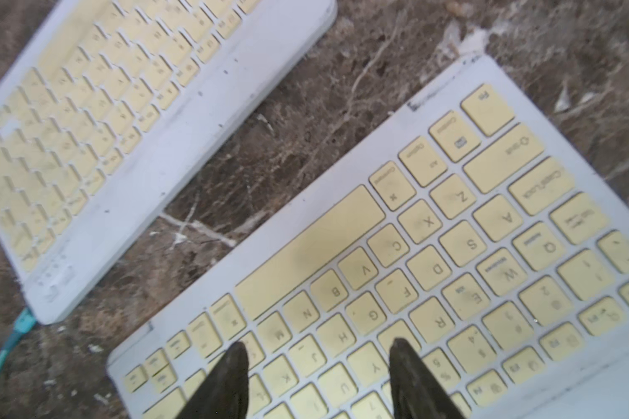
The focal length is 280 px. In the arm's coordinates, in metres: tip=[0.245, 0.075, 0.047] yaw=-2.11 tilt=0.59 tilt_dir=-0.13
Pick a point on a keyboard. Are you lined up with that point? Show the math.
Keyboard: pixel (460, 241)
Going straight down, the gripper lands at: (339, 318)
Error right in the image ≈ 0.052 m
Error up in the image ≈ 0.034 m
Image right, in the arm's axes = (cos(yaw), sin(yaw)) = (cos(-2.11), sin(-2.11)) = (-0.513, -0.858)
Image up, in the arm's axes = (-sin(yaw), cos(yaw)) = (0.858, -0.513)
Move = error right · image right + error up · image up = 0.052 · (-0.513, -0.858) + 0.034 · (0.858, -0.513) = (0.002, -0.062) m
New position = tip + move = (0.245, 0.075) + (0.002, -0.062) = (0.247, 0.013) m
Distance to move = √(0.002² + (-0.062)²) = 0.062 m
Lined up (within 0.02 m)? 0.062 ≥ 0.02, so no
